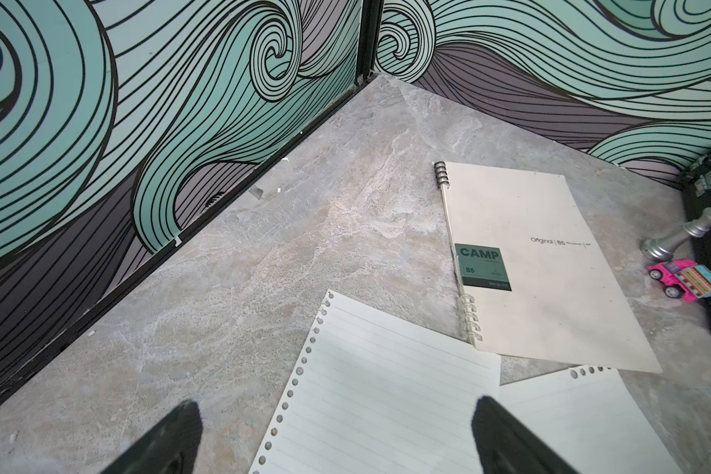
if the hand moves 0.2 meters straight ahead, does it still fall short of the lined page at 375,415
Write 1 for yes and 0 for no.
0

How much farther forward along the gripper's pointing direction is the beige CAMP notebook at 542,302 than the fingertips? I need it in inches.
7.1 inches from the fingertips.

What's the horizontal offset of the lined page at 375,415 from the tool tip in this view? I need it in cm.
About 3.3 centimeters to the right, I think.

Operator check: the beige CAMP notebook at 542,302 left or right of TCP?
The answer is right.

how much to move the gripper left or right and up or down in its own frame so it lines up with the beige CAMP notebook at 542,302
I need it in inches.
Move 8.9 inches to the right and 3.7 inches down.

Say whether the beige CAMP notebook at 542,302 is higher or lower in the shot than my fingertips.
The beige CAMP notebook at 542,302 is higher in the shot.

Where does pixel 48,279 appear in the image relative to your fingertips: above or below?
In the image, pixel 48,279 is above the fingertips.

